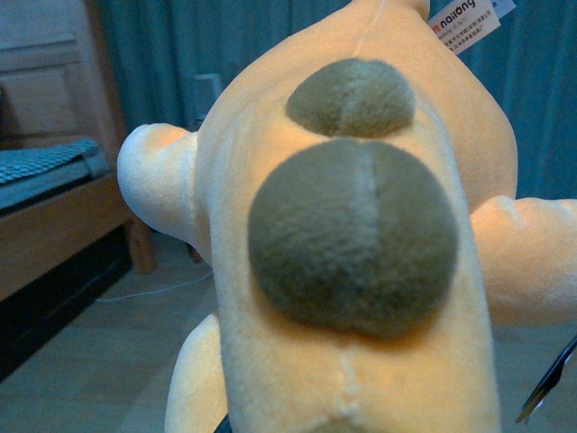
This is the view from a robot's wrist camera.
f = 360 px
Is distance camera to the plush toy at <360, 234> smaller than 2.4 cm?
no
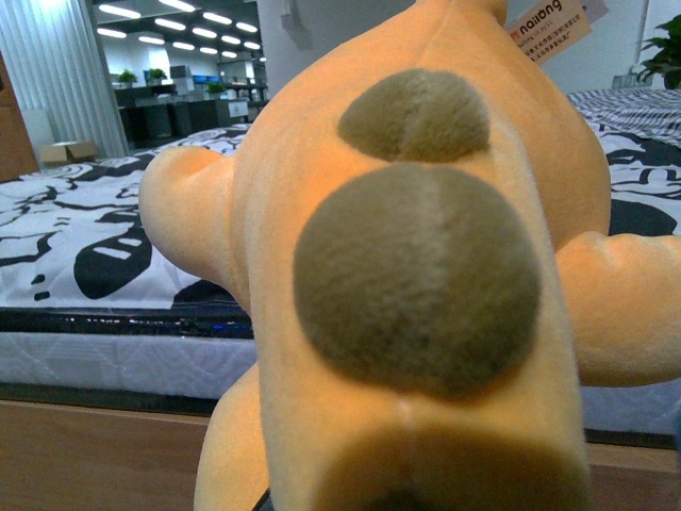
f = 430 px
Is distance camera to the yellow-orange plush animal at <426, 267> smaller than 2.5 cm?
no
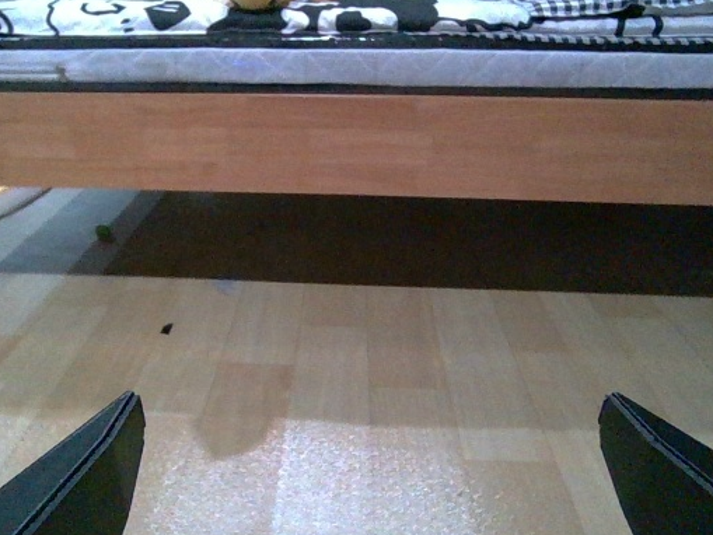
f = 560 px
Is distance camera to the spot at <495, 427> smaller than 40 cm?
no
